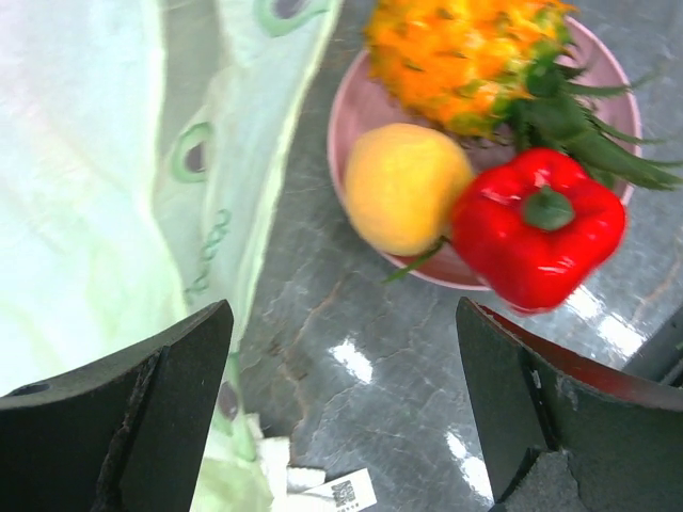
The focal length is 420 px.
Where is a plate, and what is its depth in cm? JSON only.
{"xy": [364, 107], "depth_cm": 30.5}
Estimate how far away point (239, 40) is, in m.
0.228
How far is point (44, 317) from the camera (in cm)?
22.4
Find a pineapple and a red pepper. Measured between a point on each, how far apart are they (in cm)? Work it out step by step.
Pineapple: at (467, 64), depth ~ 21.2 cm
Red pepper: at (537, 224), depth ~ 18.7 cm
Offset in the image plane ~ 8.7 cm
Depth offset = 21.2 - 18.7 = 2.5 cm
Straight-line distance = sqrt(offset in the image plane**2 + depth offset**2) = sqrt(8.7**2 + 2.5**2) = 9.1 cm
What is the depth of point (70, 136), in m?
0.207
